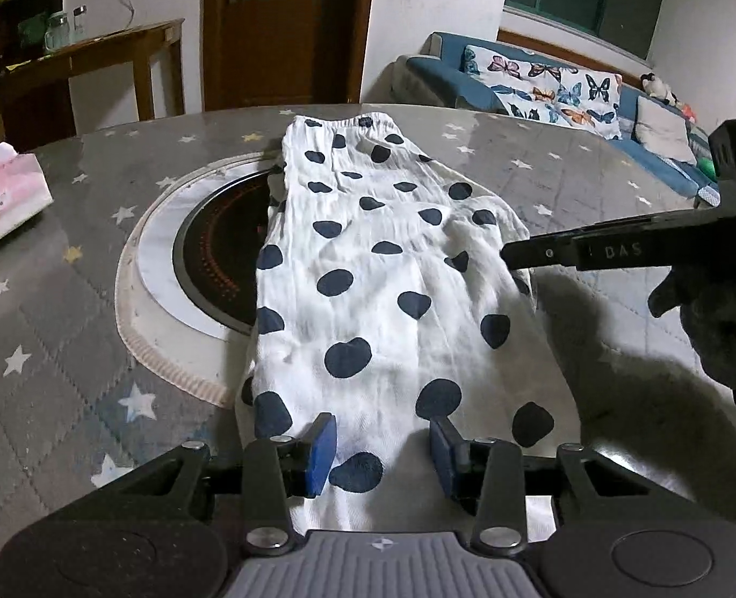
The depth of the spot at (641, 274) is 299 mm.
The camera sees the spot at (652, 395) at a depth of 196 mm.
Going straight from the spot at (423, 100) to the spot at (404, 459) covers 1748 mm.
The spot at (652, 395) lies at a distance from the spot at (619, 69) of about 3419 mm.
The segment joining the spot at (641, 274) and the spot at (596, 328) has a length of 120 mm.
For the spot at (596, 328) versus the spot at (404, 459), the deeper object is the spot at (596, 328).
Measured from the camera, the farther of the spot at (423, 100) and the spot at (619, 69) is the spot at (619, 69).
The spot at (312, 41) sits 1901 mm from the camera.
